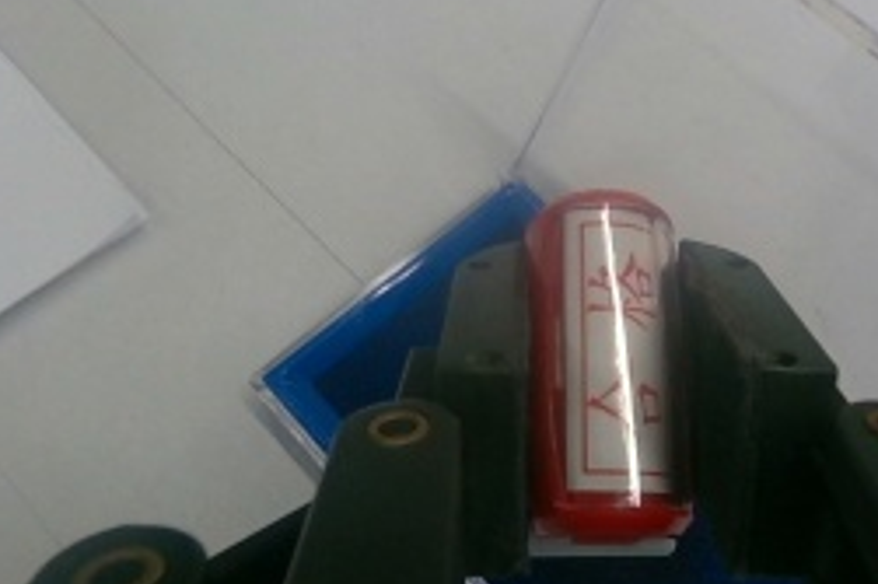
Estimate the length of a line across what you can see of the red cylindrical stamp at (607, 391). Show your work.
Physical size ≈ 4.6 cm
Endpoints: (602, 190), (611, 543)
Size in the image = √((611 - 602)² + (543 - 190)²) = 353 px
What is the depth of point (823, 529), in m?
0.075
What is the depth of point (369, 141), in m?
0.223
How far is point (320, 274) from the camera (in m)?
0.204
